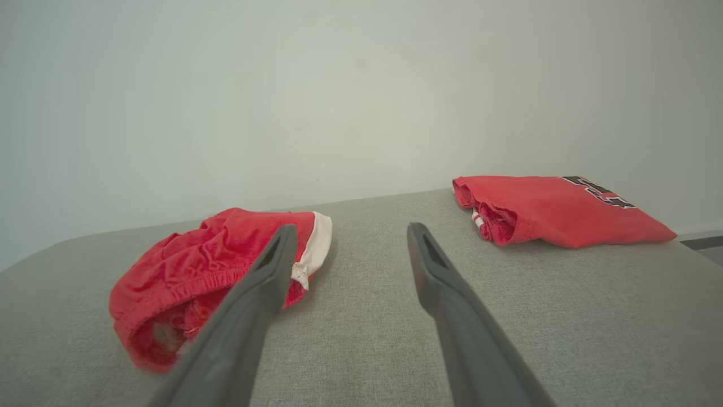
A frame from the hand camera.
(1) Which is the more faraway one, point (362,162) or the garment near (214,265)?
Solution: point (362,162)
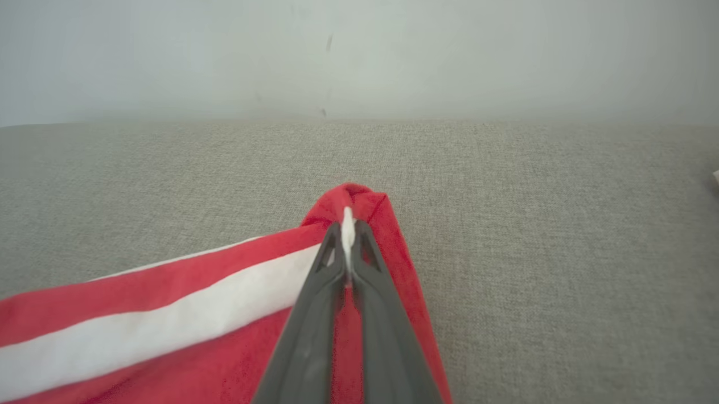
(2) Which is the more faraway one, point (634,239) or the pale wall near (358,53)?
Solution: the pale wall near (358,53)
